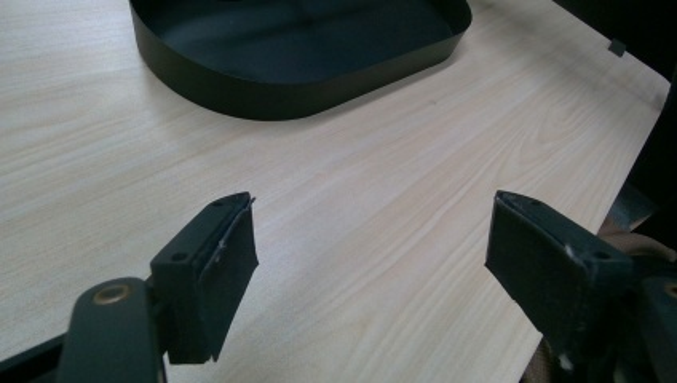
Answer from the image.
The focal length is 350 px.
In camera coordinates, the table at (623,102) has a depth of 380 mm.
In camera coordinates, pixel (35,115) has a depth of 169 mm.
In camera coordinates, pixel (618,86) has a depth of 402 mm.
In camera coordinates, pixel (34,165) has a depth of 156 mm.
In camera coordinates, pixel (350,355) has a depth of 151 mm.
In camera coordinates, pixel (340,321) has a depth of 158 mm.
